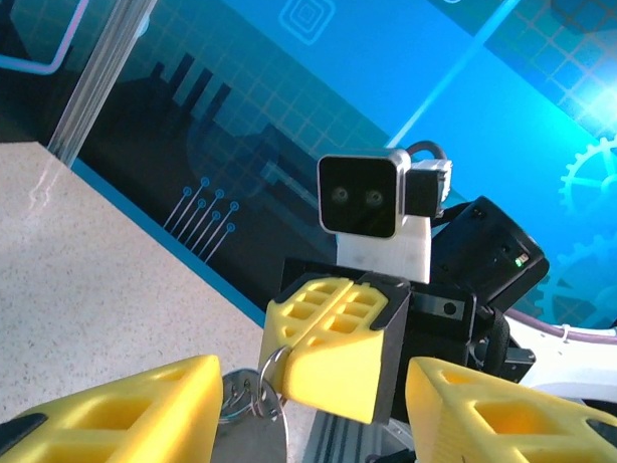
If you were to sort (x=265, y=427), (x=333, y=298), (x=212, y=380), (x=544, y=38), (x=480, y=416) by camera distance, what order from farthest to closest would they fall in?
(x=544, y=38), (x=333, y=298), (x=265, y=427), (x=212, y=380), (x=480, y=416)

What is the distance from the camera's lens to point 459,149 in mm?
637

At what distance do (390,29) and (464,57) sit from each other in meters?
0.124

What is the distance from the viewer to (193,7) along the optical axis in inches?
26.46

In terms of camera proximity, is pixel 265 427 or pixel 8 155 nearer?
pixel 265 427

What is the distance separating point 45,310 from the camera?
0.473 metres

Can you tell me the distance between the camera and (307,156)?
694 mm

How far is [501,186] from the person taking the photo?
637 mm

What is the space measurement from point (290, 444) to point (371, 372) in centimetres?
48.4

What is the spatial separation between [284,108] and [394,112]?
0.615 feet

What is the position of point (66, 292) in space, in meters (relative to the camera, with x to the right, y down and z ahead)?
(-0.319, 0.081, 0.512)

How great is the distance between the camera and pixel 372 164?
18.9cm

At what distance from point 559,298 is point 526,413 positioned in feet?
2.343

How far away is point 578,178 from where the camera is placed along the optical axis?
0.610 m

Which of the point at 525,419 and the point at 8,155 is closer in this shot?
the point at 525,419

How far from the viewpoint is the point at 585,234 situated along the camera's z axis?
2.061 ft

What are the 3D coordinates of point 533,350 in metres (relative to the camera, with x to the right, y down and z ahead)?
(0.188, 0.099, 0.324)
